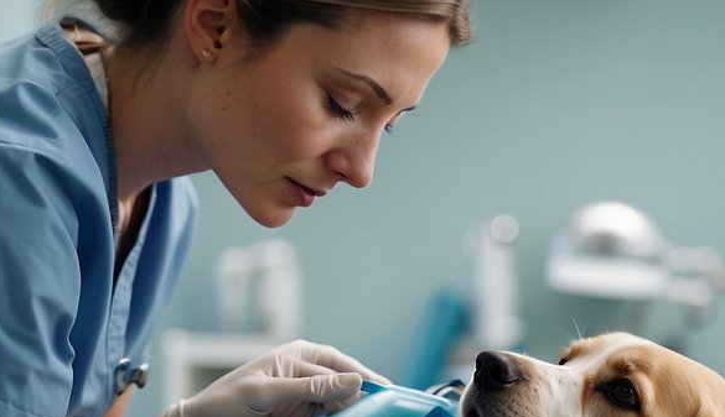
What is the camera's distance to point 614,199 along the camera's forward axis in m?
2.82

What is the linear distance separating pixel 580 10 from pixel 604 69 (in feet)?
0.50

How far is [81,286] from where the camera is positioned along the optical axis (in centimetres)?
100

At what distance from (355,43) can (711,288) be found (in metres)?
1.65

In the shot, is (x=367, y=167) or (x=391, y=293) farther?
(x=391, y=293)

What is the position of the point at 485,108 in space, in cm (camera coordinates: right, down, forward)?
(29, -24, 288)

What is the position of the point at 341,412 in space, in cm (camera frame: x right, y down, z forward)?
(-2, 19, 106)

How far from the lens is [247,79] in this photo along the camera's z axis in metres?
1.02

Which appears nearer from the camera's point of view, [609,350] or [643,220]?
[609,350]

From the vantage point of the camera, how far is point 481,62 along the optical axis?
9.48 feet

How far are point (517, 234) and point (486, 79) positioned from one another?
0.39m

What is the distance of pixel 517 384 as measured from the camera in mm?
1120

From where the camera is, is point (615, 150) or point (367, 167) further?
point (615, 150)

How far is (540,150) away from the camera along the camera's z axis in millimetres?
2855

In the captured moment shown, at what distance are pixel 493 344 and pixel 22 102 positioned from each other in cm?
163

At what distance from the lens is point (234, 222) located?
293 centimetres

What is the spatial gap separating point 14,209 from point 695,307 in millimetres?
1860

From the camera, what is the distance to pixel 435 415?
1.13m

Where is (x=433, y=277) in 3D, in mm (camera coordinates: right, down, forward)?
(169, 171, 2859)

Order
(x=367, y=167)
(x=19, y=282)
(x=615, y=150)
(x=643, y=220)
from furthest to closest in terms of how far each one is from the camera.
(x=615, y=150) → (x=643, y=220) → (x=367, y=167) → (x=19, y=282)

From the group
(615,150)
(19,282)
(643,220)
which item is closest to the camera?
(19,282)

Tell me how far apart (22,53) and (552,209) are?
1.94 meters

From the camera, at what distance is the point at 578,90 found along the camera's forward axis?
2860mm
